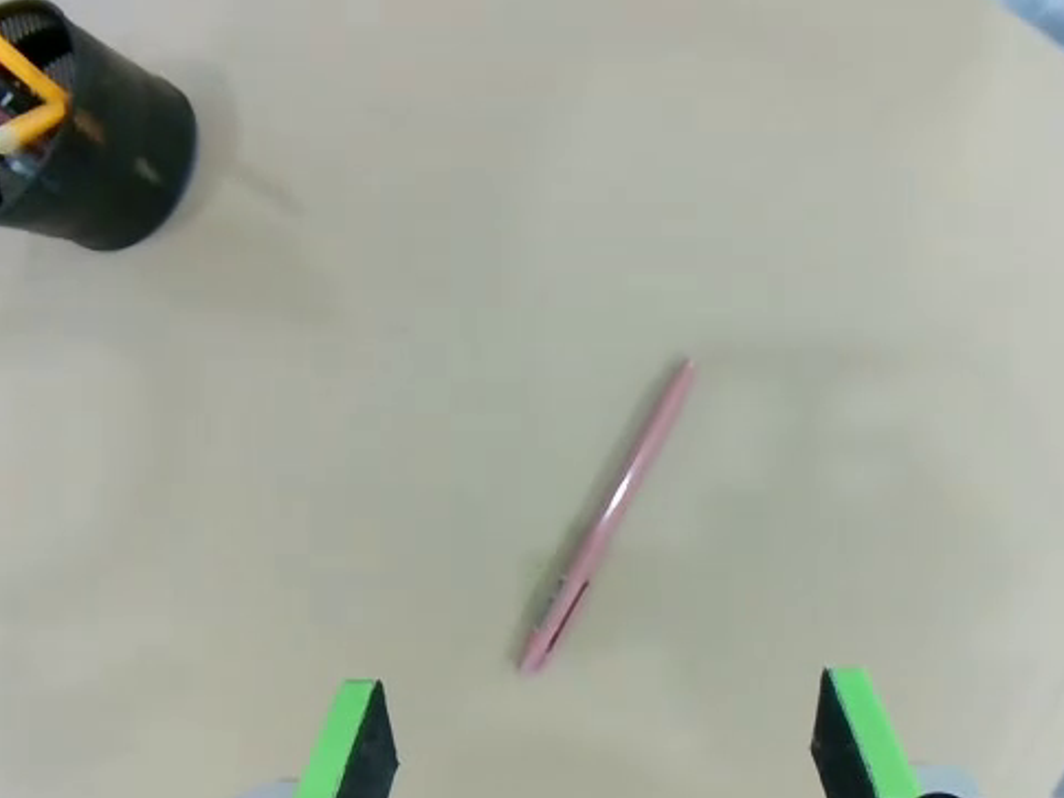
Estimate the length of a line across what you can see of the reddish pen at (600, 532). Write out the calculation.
Actual size ~ 13.9 cm
Edges: (528, 671), (689, 363)
Size in the image = sqrt((689 - 528)**2 + (671 - 363)**2) = 348 px
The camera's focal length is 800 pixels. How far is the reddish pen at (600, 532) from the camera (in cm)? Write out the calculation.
Depth = focal length * actual size / size in the image = 800 * 13.9 / 348 = 32.0 cm
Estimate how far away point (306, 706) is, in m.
0.324
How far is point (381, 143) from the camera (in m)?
0.295
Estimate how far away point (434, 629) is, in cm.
32.1
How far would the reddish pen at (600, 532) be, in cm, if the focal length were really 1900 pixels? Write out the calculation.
Depth = focal length * actual size / size in the image = 1900 * 13.9 / 348 = 75.9 cm
